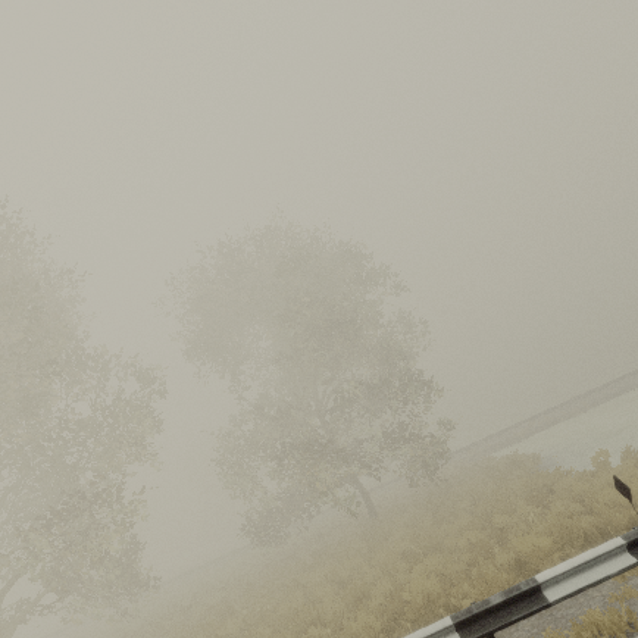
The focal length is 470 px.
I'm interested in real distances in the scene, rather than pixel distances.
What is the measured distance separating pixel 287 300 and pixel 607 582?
52.3ft

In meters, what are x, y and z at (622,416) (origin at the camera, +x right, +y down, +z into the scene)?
(15.68, 5.20, 25.82)

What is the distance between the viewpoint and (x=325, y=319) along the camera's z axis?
20.9 metres

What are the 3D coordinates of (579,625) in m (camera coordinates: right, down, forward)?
(2.94, 3.52, 5.56)

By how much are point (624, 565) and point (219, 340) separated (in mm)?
20545

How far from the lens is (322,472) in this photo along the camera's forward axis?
18701 mm

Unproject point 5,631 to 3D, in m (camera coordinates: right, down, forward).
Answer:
(-10.98, 10.93, 15.36)

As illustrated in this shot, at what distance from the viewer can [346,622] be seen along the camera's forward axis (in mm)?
9223

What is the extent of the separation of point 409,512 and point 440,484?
4.42 metres

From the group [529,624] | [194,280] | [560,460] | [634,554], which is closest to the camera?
[634,554]

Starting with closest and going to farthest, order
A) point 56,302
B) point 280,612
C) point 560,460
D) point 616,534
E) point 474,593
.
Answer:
point 474,593 → point 616,534 → point 280,612 → point 560,460 → point 56,302

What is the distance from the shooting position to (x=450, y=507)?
54.7 feet

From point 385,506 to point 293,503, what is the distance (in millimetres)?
5067

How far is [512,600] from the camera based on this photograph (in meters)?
5.08

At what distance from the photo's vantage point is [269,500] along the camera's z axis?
22815 mm

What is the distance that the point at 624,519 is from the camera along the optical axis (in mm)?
8190

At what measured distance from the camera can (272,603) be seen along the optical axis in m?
14.1

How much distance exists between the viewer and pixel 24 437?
14546 millimetres

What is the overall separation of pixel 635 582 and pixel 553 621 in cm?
119

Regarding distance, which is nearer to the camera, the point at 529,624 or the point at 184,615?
the point at 529,624

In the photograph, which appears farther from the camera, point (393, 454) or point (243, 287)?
point (243, 287)

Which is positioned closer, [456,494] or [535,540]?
[535,540]
